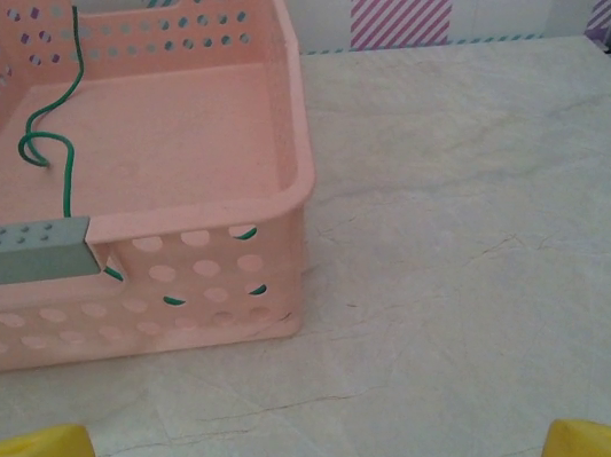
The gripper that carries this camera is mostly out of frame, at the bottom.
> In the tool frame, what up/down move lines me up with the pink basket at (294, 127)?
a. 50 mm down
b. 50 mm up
b. 50 mm up
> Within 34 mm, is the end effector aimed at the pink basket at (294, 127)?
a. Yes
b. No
b. No
